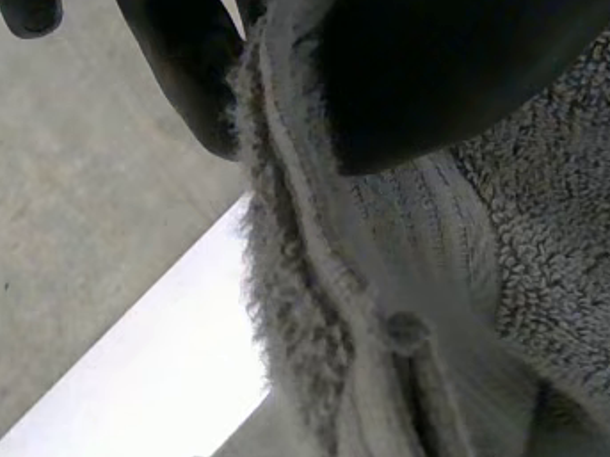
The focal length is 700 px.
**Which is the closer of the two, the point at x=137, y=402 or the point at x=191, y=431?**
point at x=191, y=431

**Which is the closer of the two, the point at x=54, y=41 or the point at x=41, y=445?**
point at x=41, y=445

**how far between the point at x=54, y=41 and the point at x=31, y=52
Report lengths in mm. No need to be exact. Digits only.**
26

